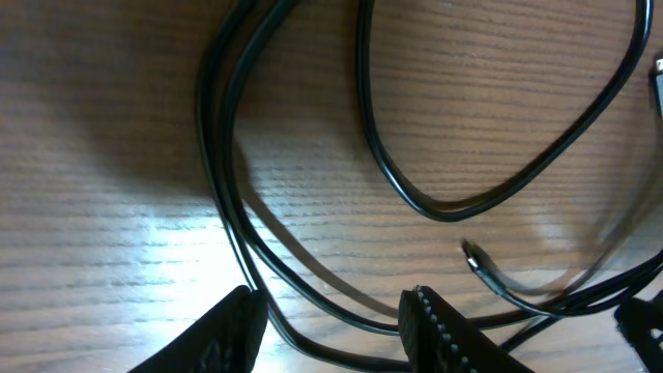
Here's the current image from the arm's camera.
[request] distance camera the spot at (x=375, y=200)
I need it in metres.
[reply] Close to 0.132 m.
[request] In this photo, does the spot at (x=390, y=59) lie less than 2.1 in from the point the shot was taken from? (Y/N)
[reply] N
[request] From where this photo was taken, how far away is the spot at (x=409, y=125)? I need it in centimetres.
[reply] 12.4 cm or so.
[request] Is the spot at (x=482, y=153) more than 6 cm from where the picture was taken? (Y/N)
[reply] Y
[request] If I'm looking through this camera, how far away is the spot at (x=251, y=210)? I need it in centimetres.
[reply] Its depth is about 11.8 cm.
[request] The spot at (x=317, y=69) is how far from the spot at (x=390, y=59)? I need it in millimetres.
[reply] 25 mm or so.
